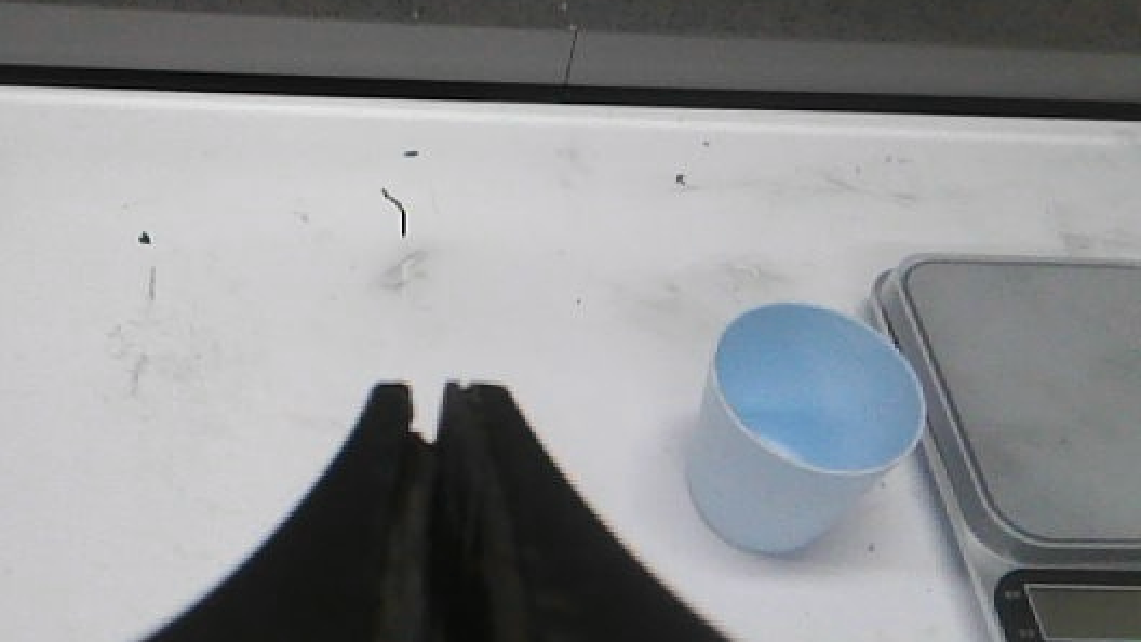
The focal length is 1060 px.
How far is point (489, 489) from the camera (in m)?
0.094
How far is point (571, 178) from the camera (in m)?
0.574
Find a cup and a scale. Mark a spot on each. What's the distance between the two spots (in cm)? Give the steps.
Cup: at (802, 424), depth ≈ 45.0 cm
Scale: at (1031, 437), depth ≈ 43.1 cm
Difference across the image ≈ 8.5 cm
Depth difference = 45.0 - 43.1 = 1.9 cm
Straight-line distance = √(difference across the image² + depth difference²) = √(8.5² + 1.9²) = 8.7 cm
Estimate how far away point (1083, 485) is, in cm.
41.7
